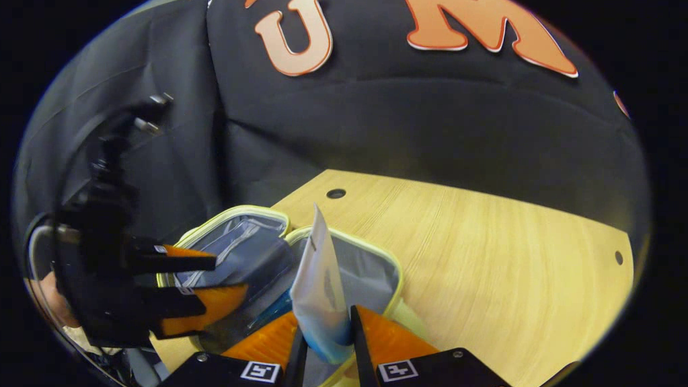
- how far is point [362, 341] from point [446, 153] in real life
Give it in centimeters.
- 46.9 cm
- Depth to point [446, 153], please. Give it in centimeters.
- 45.1 cm
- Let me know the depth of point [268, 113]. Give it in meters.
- 0.640 m
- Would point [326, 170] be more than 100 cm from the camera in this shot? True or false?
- false
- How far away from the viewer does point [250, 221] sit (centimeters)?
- 45.1 cm
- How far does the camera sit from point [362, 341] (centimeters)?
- 8.8 cm
